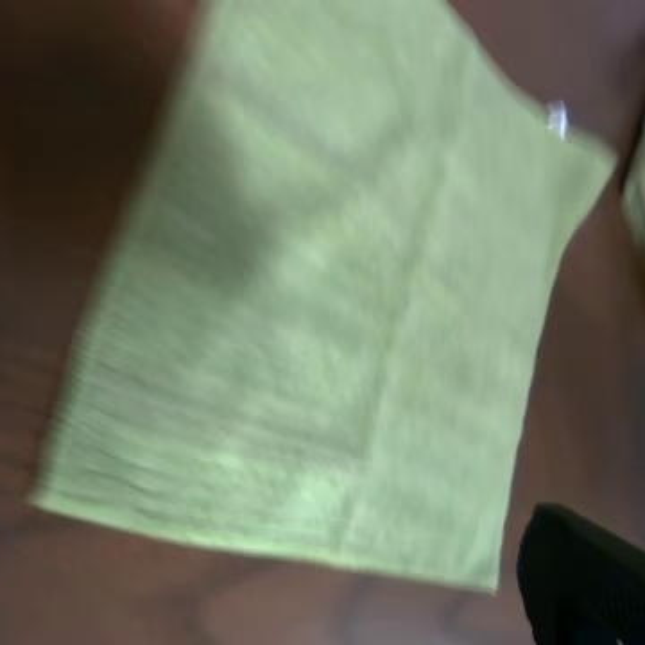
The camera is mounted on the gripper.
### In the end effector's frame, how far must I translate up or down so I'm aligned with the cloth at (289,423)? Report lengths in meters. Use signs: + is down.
0.083

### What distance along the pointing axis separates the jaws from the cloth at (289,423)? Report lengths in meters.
0.144

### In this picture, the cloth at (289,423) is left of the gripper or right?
right

